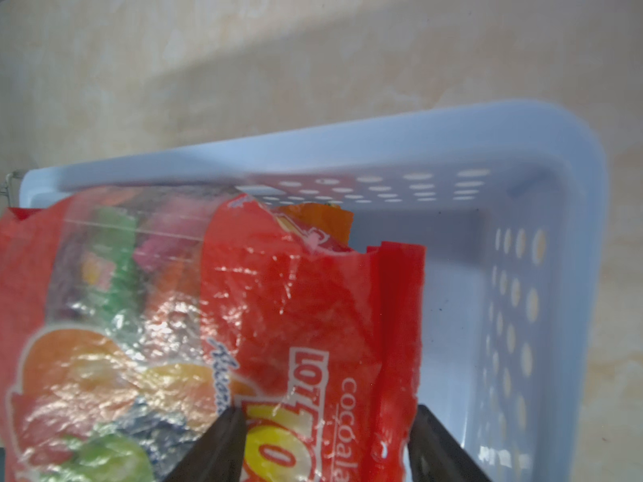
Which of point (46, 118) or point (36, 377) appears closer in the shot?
point (36, 377)

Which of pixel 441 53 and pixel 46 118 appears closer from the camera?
pixel 441 53

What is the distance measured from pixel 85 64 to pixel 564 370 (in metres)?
0.39

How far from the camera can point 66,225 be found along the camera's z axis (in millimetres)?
97

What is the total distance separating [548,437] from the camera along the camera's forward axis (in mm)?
65

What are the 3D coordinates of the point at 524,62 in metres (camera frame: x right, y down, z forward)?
(0.091, -0.074, 0.124)

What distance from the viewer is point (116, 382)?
0.09 m

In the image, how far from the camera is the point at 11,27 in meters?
0.32

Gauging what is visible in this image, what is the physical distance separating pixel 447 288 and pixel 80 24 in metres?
0.38

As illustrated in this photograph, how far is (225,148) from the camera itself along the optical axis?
0.10 metres

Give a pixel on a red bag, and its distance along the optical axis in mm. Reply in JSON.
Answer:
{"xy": [279, 312], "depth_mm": 80}

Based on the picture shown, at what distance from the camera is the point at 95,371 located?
0.291 ft

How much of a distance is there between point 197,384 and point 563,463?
10.1 cm

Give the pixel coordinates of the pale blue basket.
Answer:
[529, 166]

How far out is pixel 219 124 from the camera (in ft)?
0.66

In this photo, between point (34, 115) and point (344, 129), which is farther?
point (34, 115)

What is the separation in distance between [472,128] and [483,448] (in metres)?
0.14

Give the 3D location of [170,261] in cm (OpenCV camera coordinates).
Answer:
(-4.7, 0.6, 8.6)

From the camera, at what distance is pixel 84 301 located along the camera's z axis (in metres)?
0.09
